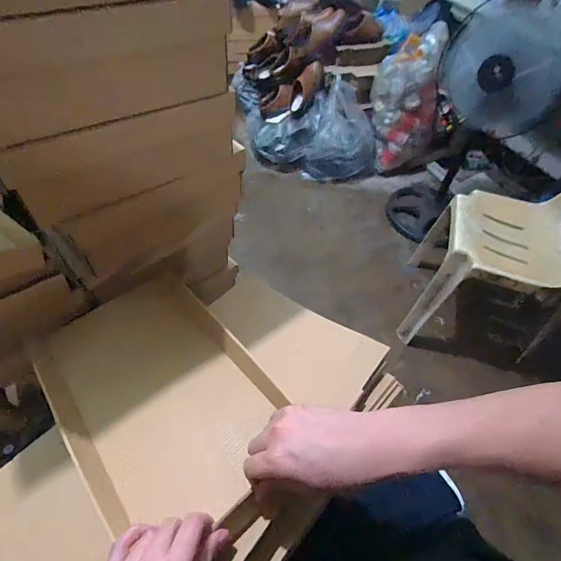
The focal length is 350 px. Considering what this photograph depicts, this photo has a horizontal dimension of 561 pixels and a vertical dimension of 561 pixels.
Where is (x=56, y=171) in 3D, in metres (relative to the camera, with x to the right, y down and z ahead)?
(-0.370, -0.180, 0.581)

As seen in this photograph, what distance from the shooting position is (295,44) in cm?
159.9

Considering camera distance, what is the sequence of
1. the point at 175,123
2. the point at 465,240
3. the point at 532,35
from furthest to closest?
the point at 532,35, the point at 465,240, the point at 175,123

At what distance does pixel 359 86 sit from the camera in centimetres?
162.8

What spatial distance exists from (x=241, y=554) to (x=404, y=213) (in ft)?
4.907

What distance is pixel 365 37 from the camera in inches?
67.26

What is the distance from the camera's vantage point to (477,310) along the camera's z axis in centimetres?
127.9

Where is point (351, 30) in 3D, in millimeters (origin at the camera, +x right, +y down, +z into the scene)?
(307, -1082, 1521)

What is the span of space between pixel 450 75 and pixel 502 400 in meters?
1.515

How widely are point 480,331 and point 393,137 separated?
98.3cm

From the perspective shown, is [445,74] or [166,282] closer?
[166,282]

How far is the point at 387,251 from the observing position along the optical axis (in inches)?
61.14

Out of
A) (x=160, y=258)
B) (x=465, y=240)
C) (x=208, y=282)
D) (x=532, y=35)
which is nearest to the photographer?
(x=160, y=258)

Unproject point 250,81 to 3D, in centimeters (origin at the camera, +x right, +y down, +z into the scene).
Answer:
(-15.9, -104.1, 183.8)

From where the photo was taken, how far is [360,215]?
1.671m

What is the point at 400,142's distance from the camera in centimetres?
170.3

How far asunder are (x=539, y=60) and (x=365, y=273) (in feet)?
2.999

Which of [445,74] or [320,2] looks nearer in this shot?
[445,74]

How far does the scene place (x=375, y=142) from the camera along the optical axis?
1725 mm

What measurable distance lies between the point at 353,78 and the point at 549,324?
4.239 ft

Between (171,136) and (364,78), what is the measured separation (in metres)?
1.300

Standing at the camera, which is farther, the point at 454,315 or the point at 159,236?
the point at 454,315

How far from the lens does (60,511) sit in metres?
0.422
